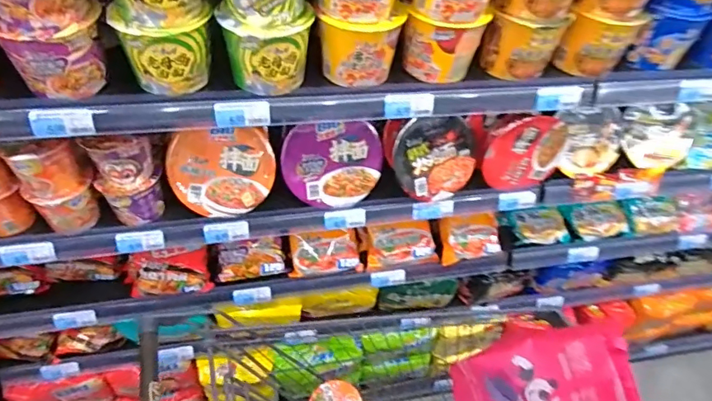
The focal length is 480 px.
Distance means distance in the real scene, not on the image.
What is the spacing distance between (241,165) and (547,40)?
0.544m

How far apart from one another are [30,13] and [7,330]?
75.5 cm

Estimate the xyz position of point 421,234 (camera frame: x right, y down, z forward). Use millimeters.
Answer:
(150, 78, 1110)

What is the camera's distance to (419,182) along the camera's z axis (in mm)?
918

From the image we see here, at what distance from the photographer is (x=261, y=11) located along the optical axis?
2.061ft

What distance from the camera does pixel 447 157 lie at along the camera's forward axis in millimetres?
921

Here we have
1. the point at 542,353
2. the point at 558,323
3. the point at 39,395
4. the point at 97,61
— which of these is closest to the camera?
the point at 97,61

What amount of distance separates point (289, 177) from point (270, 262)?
0.828 feet

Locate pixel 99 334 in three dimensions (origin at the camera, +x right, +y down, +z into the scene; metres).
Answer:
(-0.581, 0.303, 1.095)

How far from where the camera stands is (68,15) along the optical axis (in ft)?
1.978

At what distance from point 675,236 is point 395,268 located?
74.5 centimetres

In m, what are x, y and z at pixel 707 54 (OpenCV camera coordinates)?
(0.623, -0.258, 0.857)

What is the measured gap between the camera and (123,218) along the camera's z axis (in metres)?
0.846

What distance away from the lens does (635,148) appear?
103.4cm

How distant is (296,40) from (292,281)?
0.580 meters

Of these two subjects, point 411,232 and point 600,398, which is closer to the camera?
point 600,398

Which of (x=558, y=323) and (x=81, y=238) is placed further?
(x=558, y=323)

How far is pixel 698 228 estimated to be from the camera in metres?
1.248

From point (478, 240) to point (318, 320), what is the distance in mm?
437

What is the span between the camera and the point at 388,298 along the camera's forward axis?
4.058 feet

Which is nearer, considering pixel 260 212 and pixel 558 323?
pixel 260 212

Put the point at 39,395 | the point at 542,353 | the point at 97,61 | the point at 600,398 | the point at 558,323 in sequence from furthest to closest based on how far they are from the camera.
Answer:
the point at 39,395 > the point at 558,323 > the point at 542,353 > the point at 600,398 > the point at 97,61

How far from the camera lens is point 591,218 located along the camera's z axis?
119.5 cm
